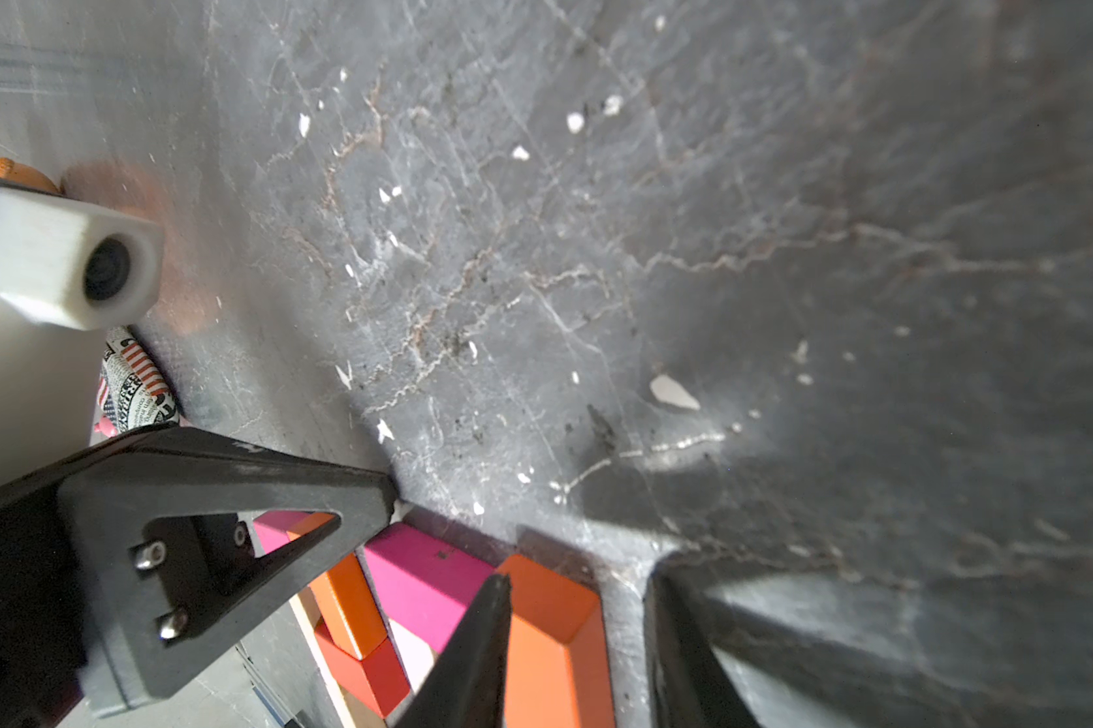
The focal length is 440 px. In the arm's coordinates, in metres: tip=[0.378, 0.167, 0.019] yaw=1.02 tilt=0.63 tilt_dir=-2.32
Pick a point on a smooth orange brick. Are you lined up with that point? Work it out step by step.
Smooth orange brick: at (560, 702)
Going straight down, the gripper lands at: (615, 560)
Gap right in the picture ≈ -0.005 m
Gap up in the picture ≈ -0.032 m
Picture right, in the arm's axes = (cos(yaw), sin(yaw)) = (cos(1.02), sin(1.02)) = (0.523, 0.852)
Picture up, in the arm's axes = (-sin(yaw), cos(yaw)) = (-0.852, 0.523)
Move = gap right × picture right + gap up × picture up = -0.005 × (0.523, 0.852) + (-0.032) × (-0.852, 0.523) = (0.025, -0.021) m
Target = tip + move = (0.378, 0.167) + (0.025, -0.021) = (0.403, 0.146) m
Length of the move = √(0.025² + (-0.021)²) = 0.033 m
Lined up (within 0.02 m)? 0.033 ≥ 0.02, so no
